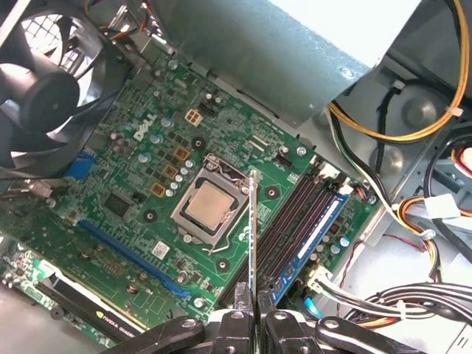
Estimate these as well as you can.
Query: How much is the width of the CPU socket near (208, 206)?
Result: ~47 mm
Query: What is the true length of the CPU socket near (208, 206), not its size in pixels?
Result: ~67 mm
Query: the depth at the black fan near (44, 88)?
Result: ~141 mm
Query: Is the CPU socket near (208, 206) nearer to the camera than the graphics card near (96, 305), or the other way round?
Result: the graphics card
